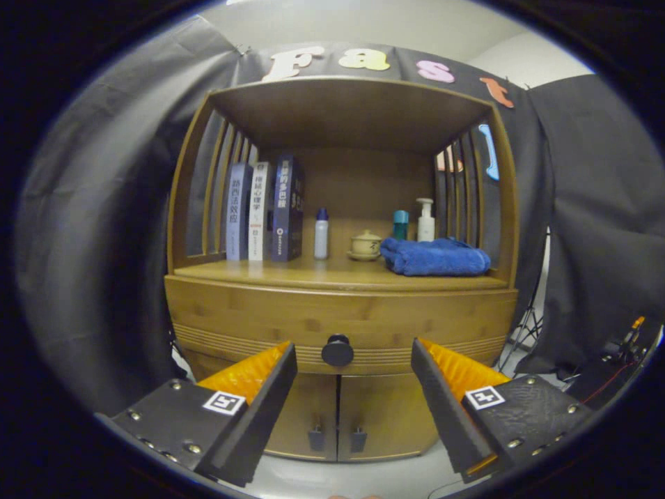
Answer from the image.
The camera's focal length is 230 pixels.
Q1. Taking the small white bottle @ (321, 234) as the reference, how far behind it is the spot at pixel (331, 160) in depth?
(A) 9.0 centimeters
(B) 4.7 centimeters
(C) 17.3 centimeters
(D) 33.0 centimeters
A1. A

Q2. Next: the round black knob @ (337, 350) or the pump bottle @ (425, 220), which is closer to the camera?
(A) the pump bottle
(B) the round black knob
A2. B

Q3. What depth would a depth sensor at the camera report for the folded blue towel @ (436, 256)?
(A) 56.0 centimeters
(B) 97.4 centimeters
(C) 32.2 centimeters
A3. C

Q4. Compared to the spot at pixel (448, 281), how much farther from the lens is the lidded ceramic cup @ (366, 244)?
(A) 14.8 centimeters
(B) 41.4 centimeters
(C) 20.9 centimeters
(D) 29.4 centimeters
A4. C

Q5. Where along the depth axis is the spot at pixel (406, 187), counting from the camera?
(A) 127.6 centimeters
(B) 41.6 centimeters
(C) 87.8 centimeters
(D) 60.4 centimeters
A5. D

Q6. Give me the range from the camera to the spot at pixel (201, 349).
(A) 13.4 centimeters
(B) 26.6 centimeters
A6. B

